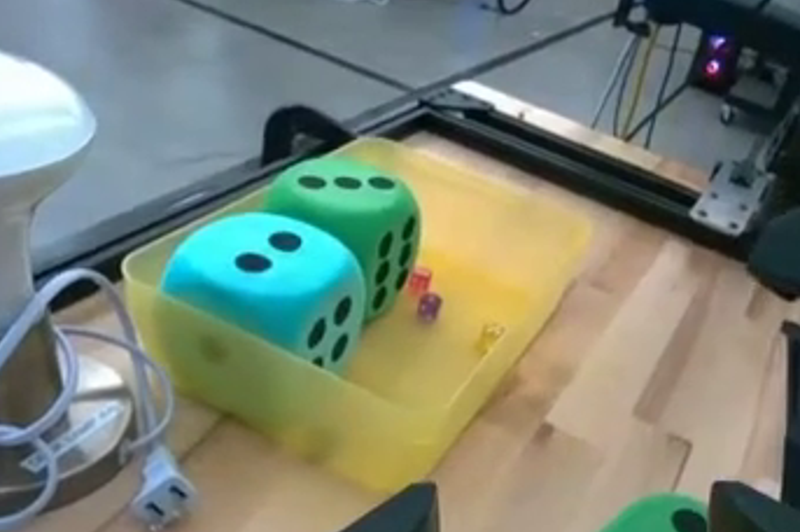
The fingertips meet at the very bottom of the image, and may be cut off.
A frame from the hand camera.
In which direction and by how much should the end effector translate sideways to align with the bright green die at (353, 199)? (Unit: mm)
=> left 106 mm
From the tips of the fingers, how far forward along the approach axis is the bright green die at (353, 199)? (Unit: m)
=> 0.359 m
